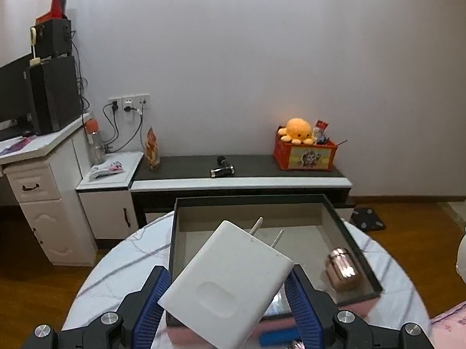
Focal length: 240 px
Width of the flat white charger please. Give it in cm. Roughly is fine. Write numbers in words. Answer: four centimetres
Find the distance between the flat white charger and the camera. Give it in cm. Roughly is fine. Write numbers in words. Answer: nine centimetres
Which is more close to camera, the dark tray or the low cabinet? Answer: the dark tray
